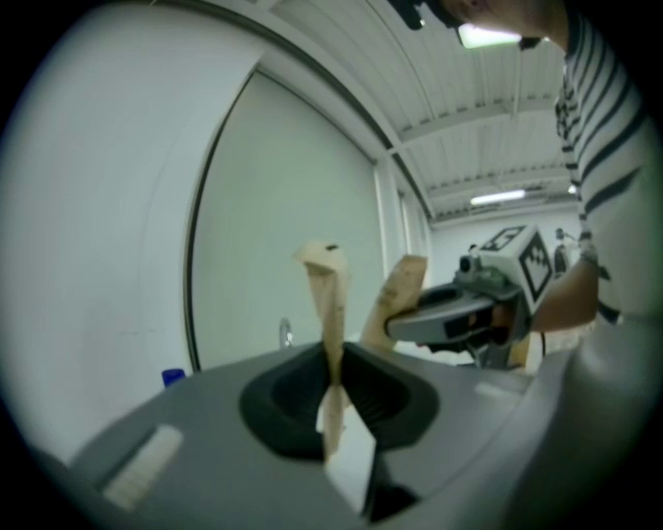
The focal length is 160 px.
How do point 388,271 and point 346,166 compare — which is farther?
point 388,271

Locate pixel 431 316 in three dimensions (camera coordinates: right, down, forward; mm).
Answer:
(88, 45, 123)

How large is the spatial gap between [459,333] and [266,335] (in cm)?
65.3

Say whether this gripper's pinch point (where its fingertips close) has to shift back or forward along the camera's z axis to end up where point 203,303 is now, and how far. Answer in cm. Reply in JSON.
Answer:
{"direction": "forward", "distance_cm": 31.7}

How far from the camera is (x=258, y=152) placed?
2.033 ft

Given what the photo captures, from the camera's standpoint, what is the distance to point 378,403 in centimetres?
6.5

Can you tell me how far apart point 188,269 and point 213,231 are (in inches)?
6.38

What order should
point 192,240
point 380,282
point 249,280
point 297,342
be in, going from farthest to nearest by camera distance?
1. point 380,282
2. point 297,342
3. point 249,280
4. point 192,240

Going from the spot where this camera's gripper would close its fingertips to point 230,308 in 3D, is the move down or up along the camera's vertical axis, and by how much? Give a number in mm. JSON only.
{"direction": "down", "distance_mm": 104}

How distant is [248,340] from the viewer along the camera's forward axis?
523mm

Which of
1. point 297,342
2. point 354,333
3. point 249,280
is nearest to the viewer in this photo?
point 249,280

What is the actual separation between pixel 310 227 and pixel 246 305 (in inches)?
20.29

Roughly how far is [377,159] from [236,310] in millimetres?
2070

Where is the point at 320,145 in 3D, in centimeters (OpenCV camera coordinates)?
(-9.1, -88.7, 98.2)

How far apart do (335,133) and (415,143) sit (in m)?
1.052

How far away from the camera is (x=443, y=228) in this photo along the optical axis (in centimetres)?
375.2

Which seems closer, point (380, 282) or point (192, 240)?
point (192, 240)

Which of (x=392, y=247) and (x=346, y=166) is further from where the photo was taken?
(x=392, y=247)

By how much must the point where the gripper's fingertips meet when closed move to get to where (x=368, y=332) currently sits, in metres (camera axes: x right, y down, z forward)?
(0.030, 0.019, 0.048)

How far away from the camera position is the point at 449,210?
11.341 feet

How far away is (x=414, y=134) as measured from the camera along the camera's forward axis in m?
1.383

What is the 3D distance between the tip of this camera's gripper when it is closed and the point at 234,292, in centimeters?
55.0

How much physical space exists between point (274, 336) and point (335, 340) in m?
0.624

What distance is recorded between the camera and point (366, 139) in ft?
4.463

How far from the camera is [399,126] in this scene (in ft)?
4.660

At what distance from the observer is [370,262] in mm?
1328

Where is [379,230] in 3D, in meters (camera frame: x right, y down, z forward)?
(0.483, -0.366, 1.558)
